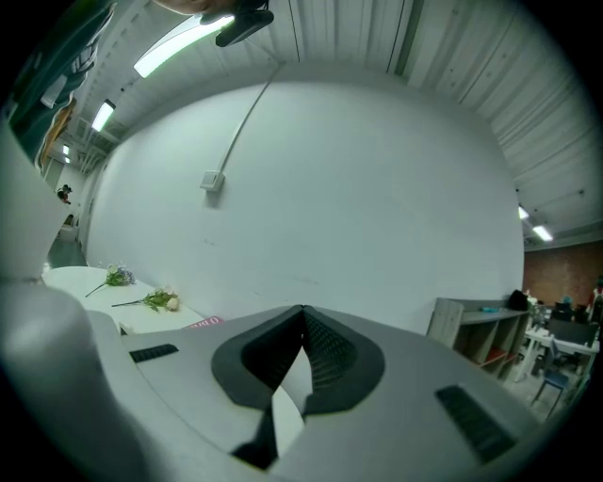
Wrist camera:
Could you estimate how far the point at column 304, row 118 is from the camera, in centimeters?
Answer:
Somewhere near 56.1 cm.
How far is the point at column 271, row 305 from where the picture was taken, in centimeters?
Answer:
The point at column 271, row 305 sits about 46.1 cm away.
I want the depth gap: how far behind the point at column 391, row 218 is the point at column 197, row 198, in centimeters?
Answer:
10.1 cm.
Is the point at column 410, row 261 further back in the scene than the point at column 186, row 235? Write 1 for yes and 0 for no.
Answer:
0
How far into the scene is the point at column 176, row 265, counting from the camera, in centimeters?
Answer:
Estimated at 52.8 cm.
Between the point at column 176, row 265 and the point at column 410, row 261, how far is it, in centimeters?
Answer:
Approximately 97.9 cm.
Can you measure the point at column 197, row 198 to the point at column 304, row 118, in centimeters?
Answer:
Estimated: 63.6 cm.
